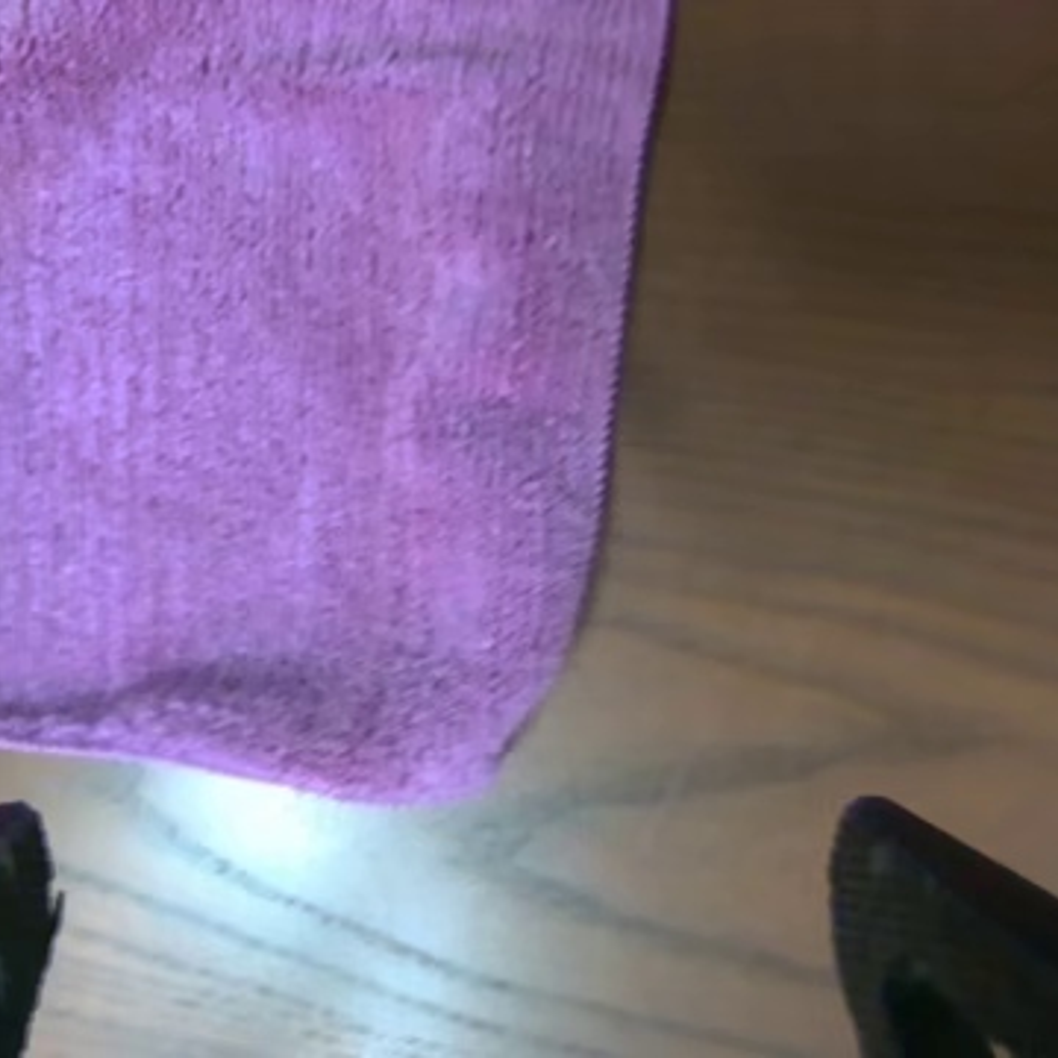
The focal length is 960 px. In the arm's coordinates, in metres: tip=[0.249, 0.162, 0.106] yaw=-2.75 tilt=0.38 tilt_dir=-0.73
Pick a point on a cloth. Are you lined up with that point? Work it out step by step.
Cloth: pixel (60, 318)
Spot straight below the gripper: (522, 638)
Gap right in the picture ~ -0.108 m
Gap up in the picture ~ 0.072 m
Picture right, in the arm's axes = (cos(yaw), sin(yaw)) = (cos(-2.75), sin(-2.75)) = (-0.924, -0.382)
Picture up, in the arm's axes = (-sin(yaw), cos(yaw)) = (0.382, -0.924)
Move = gap right * picture right + gap up * picture up = -0.108 * (-0.924, -0.382) + 0.072 * (0.382, -0.924) = (0.127, -0.025) m
New position = tip + move = (0.249, 0.162) + (0.127, -0.025) = (0.376, 0.137) m
Length of the move = sqrt(0.127**2 + (-0.025)**2) = 0.129 m
Lined up (within 0.02 m)? 0.129 >= 0.02, so no
